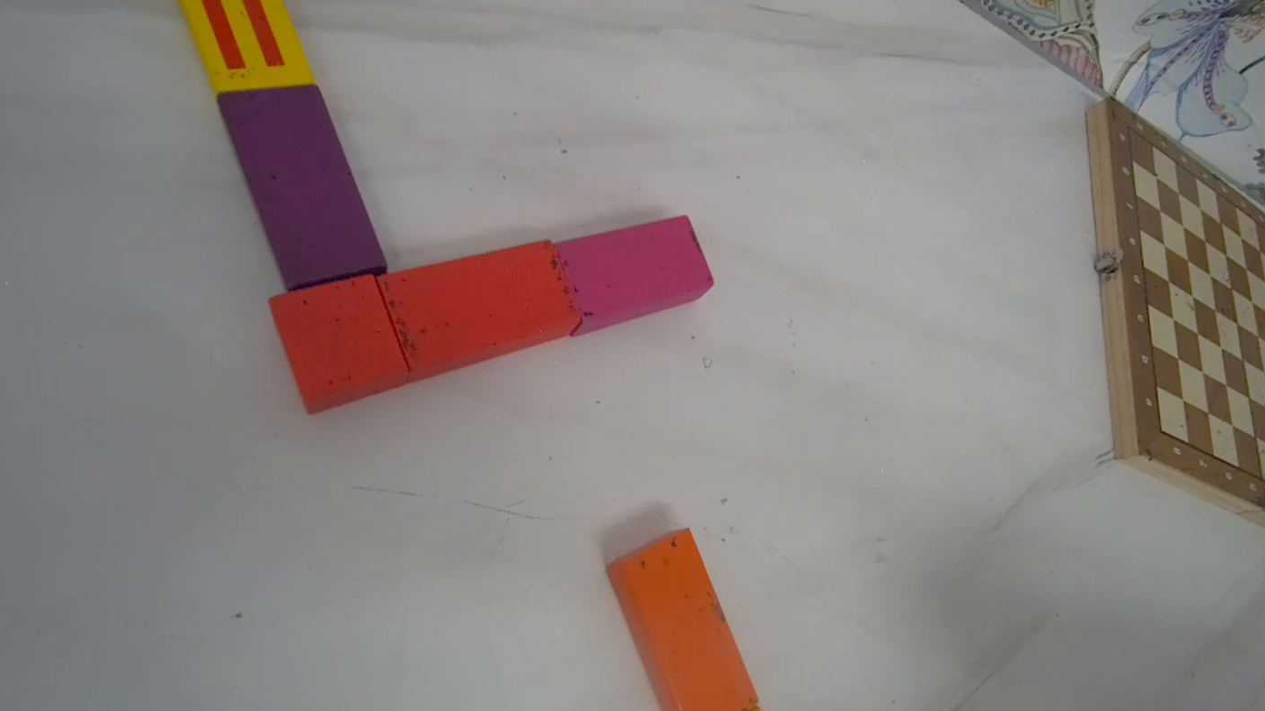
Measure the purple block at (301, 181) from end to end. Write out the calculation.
Actual span ≈ 5.9 cm
Edge pixels: (267, 88), (337, 279)
Span in the image = sqrt((337 - 267)^2 + (279 - 88)^2) = 203 px
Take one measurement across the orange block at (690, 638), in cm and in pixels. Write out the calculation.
Actual span ≈ 3.1 cm
Edge pixels: (642, 658), (727, 624)
Span in the image = sqrt((727 - 642)^2 + (658 - 624)^2) = 92 px
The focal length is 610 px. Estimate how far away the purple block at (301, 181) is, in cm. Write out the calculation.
Distance = focal length * actual span / span in the image = 610 * 5.9 / 203 = 17.7 cm
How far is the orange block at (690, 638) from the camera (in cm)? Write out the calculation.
Distance = focal length * actual span / span in the image = 610 * 3.1 / 92 = 20.6 cm
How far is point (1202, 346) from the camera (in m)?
0.38
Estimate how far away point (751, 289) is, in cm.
26.1
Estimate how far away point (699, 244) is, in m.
0.26
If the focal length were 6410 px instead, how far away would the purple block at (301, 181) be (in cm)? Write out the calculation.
Distance = focal length * actual span / span in the image = 6410 * 5.9 / 203 = 186.3 cm
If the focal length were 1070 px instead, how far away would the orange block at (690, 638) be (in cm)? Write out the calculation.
Distance = focal length * actual span / span in the image = 1070 * 3.1 / 92 = 36.1 cm
